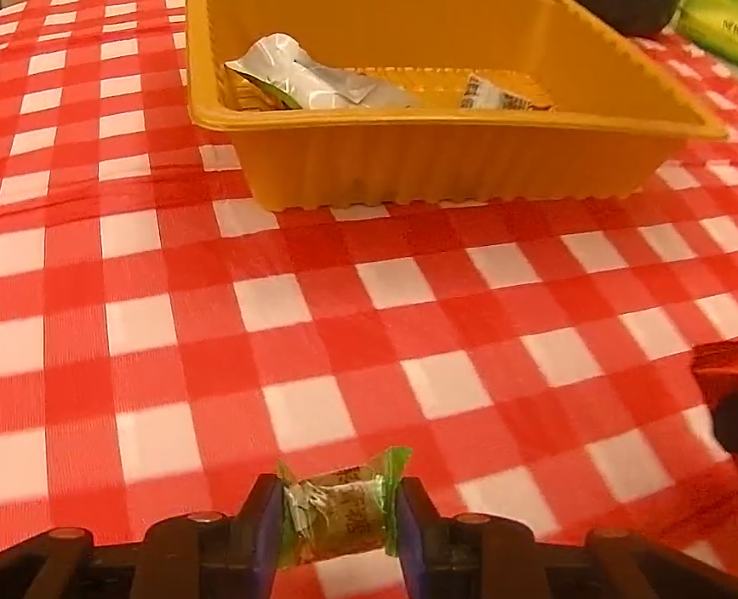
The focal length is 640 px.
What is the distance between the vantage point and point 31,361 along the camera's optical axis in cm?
22.5

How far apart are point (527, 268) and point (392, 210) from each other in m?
0.071

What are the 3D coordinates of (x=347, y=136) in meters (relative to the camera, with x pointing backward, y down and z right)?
(-0.262, -0.069, -0.009)

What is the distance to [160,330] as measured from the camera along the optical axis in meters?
0.243

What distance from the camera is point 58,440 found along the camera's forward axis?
0.203 m

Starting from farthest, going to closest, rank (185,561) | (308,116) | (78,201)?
1. (78,201)
2. (308,116)
3. (185,561)

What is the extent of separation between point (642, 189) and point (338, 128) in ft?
0.683

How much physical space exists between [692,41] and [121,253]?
2.179 ft

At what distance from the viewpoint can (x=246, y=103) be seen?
14.68 inches

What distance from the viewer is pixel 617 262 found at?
307mm

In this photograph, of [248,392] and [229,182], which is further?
[229,182]

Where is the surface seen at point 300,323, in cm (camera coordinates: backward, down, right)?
(-25.5, 1.0, -2.8)

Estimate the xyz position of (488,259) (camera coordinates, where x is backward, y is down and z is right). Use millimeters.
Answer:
(-296, -19, 56)

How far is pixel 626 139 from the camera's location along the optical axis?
0.296m

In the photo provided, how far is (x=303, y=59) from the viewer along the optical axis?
320 millimetres

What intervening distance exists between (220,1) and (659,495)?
37.2 centimetres

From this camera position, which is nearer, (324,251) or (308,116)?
(308,116)

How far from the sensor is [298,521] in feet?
0.457

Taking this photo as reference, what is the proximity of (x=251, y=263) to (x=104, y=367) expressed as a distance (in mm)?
80

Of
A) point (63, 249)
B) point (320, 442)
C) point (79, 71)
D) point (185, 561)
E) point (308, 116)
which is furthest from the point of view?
point (79, 71)

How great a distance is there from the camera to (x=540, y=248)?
0.307 metres

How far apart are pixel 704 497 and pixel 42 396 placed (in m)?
0.257
